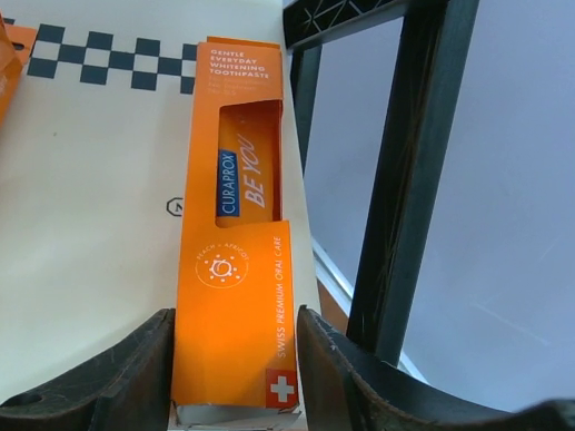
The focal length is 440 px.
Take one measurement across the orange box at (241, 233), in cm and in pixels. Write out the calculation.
True size ≈ 3.5 cm
Edges: (182, 233), (289, 233)
Size in the image = 289 - 182 = 107 px
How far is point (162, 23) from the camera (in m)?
0.237
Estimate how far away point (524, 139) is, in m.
0.281
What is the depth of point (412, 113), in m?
0.144
